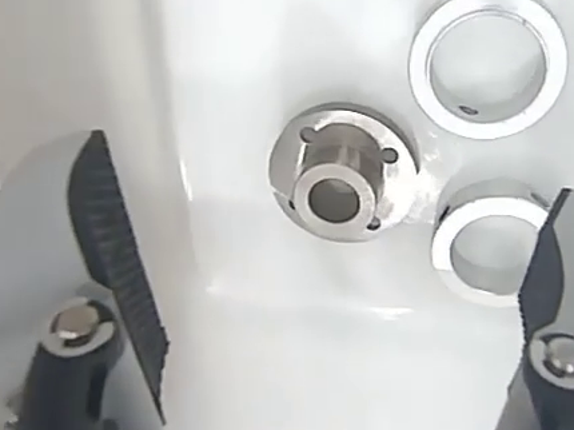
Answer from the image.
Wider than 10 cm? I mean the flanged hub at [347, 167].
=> No.
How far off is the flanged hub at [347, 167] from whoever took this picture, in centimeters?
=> 21.8
